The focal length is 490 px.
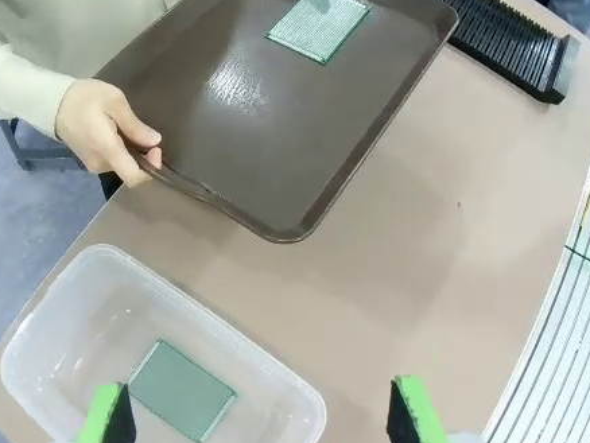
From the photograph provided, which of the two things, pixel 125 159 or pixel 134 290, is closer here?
pixel 125 159

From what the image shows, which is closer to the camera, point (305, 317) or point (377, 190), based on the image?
point (305, 317)

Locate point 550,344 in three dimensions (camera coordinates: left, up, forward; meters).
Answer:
(-0.457, -0.212, 0.764)

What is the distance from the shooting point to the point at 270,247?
2.068 ft

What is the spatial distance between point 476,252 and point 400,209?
0.414 ft

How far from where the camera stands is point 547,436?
0.704m

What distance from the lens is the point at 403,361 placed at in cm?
59.6

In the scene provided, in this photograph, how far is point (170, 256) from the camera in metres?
0.612

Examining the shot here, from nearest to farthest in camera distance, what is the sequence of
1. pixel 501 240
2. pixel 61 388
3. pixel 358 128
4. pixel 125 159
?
1. pixel 125 159
2. pixel 358 128
3. pixel 61 388
4. pixel 501 240

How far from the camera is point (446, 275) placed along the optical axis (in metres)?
0.644

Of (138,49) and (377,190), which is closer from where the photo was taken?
(138,49)

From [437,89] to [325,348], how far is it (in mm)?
453

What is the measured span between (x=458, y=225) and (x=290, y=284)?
0.259 metres

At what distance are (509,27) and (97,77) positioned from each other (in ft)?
2.428

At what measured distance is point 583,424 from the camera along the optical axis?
2.356 ft

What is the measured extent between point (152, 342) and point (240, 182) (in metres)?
0.250

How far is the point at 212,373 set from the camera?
1.850 feet

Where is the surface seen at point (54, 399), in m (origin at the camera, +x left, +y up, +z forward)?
(0.294, -0.218, 0.518)

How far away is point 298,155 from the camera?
47.2cm

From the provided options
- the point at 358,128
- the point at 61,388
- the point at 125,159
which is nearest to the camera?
the point at 125,159

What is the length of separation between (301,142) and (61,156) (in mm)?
1320

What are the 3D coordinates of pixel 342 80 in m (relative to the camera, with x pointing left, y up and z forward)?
(-0.053, 0.153, 0.511)

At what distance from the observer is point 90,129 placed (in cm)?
39.5
